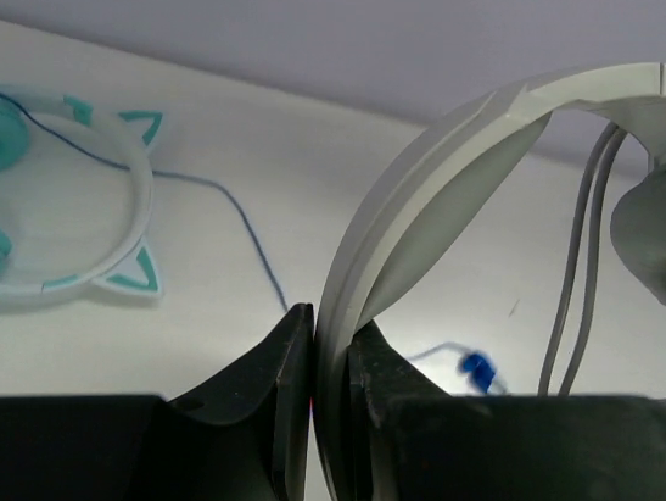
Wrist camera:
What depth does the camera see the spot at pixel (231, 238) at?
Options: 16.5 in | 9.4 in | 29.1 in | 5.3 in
16.5 in
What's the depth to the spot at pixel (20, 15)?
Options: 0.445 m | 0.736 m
0.445 m
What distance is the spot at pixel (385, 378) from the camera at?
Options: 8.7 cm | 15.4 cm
8.7 cm
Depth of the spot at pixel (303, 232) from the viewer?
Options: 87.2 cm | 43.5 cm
43.5 cm
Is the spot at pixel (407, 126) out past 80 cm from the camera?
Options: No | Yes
No
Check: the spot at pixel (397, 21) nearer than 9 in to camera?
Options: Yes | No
No
